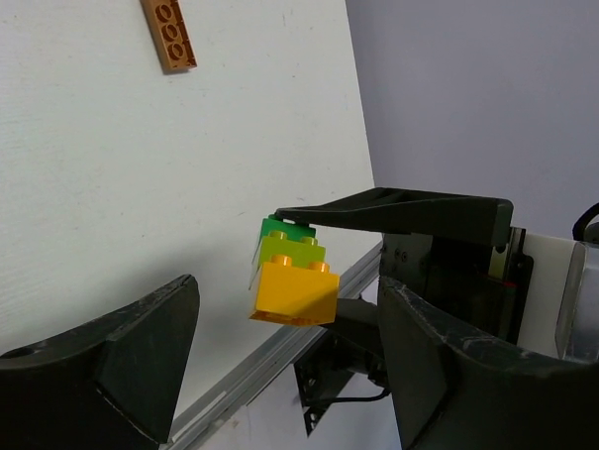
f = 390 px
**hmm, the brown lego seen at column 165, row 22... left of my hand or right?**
Left

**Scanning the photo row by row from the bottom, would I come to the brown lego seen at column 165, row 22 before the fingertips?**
No

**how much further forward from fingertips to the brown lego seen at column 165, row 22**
28.7 centimetres

